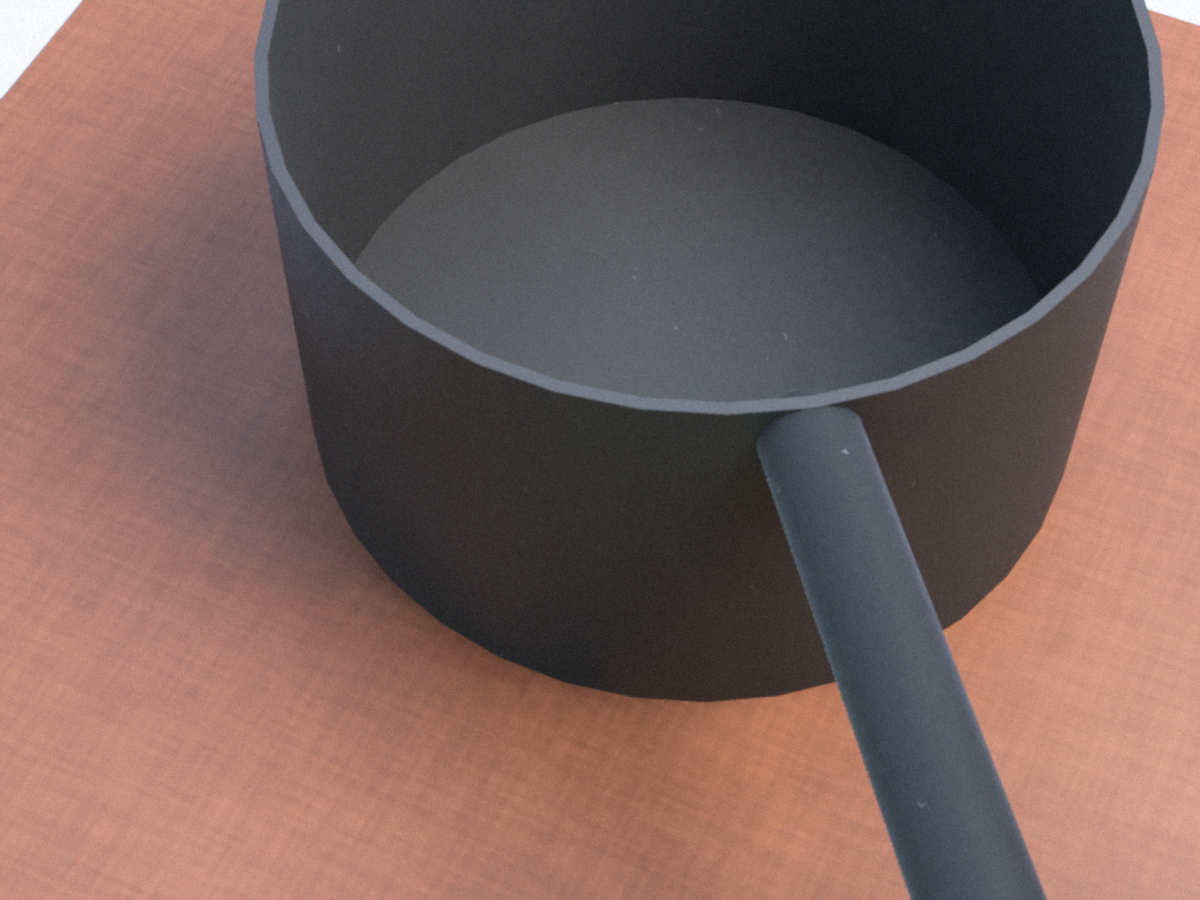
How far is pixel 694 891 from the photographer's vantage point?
0.587m

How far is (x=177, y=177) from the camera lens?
0.714m

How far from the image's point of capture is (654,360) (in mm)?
672

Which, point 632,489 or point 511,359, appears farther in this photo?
point 511,359

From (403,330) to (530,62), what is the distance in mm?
184

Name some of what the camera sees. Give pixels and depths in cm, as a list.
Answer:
- pot (715, 280): 68.8 cm

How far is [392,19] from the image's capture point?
2.148 feet

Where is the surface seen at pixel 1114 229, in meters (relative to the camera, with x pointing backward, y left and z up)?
(-0.551, -0.108, 0.046)

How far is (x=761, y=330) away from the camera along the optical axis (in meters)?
0.678

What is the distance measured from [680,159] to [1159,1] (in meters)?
1.262

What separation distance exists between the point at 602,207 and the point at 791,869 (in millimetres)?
198

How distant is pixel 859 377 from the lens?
0.669m

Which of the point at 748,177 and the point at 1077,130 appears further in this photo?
the point at 748,177

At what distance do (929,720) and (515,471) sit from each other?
0.127 meters

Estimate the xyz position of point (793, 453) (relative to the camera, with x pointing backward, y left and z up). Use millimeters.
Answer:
(-517, -38, -1)

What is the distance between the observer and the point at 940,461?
21.96 inches

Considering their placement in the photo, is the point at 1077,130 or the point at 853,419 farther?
the point at 1077,130

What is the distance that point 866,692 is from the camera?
0.473m
